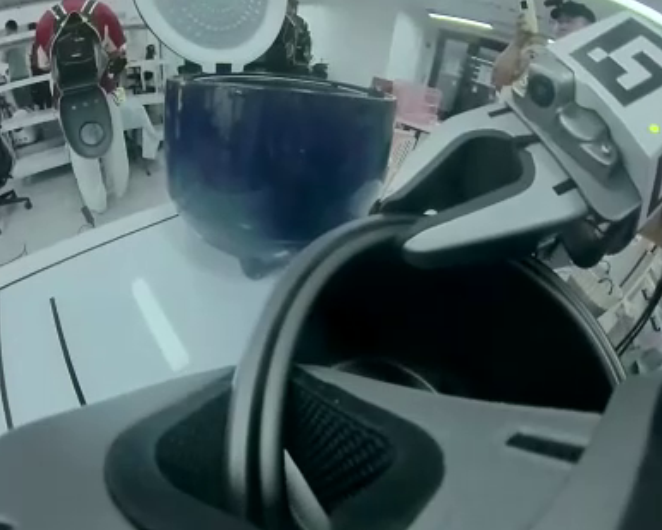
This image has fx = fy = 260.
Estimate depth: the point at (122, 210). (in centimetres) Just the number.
149.6
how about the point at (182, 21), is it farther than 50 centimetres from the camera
No.
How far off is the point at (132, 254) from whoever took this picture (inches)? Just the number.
10.7
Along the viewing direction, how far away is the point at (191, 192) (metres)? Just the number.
0.220
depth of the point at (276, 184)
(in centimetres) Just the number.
21.2
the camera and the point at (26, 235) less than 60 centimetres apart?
No.
